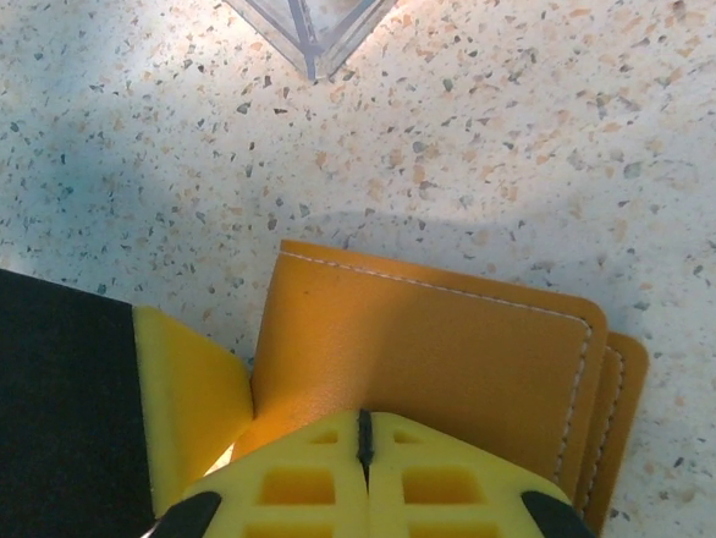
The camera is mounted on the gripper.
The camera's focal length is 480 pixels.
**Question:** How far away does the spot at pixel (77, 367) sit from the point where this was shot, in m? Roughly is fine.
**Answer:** 0.08

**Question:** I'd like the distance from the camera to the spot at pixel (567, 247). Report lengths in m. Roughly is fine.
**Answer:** 0.09

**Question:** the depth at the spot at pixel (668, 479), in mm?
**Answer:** 84

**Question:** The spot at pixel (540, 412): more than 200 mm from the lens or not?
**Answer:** Nope.

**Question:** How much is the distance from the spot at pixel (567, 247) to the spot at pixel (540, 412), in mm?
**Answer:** 32

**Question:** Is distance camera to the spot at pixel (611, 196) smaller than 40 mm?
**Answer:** Nope.

